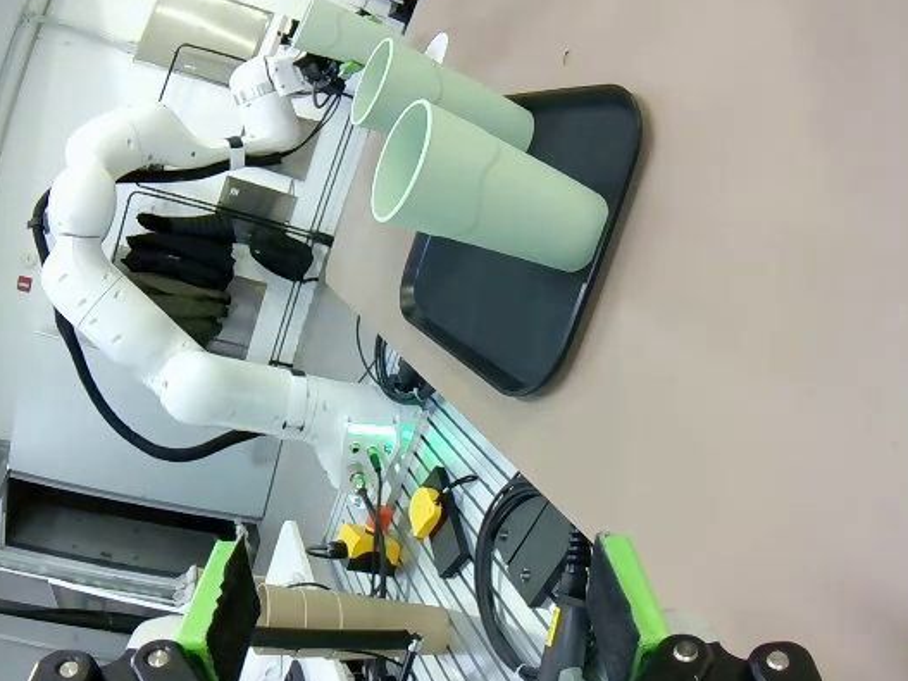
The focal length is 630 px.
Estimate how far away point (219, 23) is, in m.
3.683
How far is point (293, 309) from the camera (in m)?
4.539
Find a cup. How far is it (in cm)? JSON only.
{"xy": [450, 181], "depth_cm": 37.4}
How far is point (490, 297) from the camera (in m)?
0.574
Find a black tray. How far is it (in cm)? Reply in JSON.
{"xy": [503, 314], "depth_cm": 54.7}
